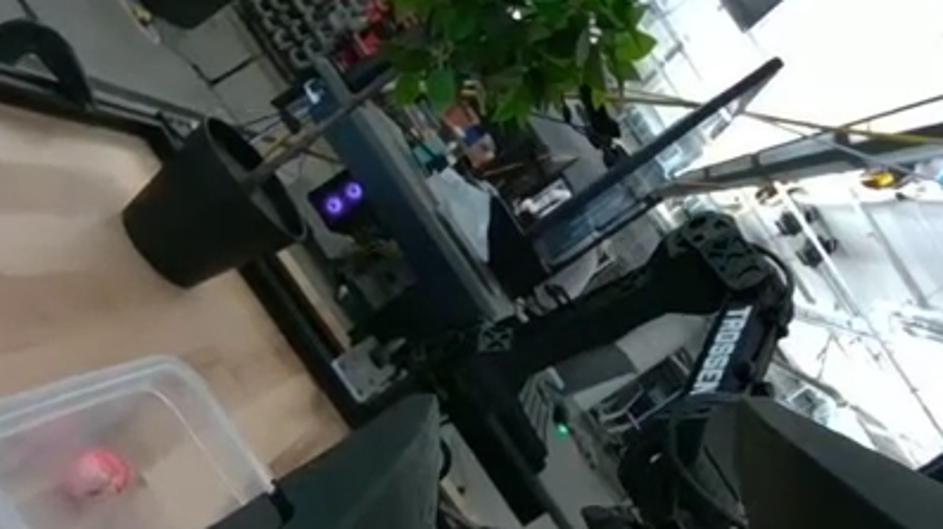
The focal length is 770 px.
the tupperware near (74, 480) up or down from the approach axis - Down.
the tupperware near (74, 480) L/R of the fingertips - Left.
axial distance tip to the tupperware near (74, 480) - 20 centimeters.
